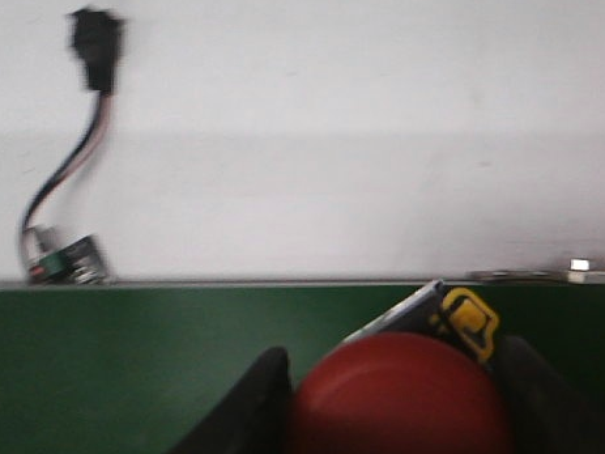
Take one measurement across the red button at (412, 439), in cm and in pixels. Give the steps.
Actual span ≈ 3.2 cm
Opposite edges: (290, 439), (510, 439)
Span in the image = 510 − 290 = 220 px
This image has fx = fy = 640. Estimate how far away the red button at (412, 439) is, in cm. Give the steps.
Depth = focal length × actual span ÷ span in the image = 640 × 3.2 ÷ 220 = 9.3 cm
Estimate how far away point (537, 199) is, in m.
0.314
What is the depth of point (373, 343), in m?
0.097
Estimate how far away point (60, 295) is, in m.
0.248
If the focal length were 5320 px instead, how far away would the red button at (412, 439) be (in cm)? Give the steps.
Depth = focal length × actual span ÷ span in the image = 5320 × 3.2 ÷ 220 = 77.4 cm
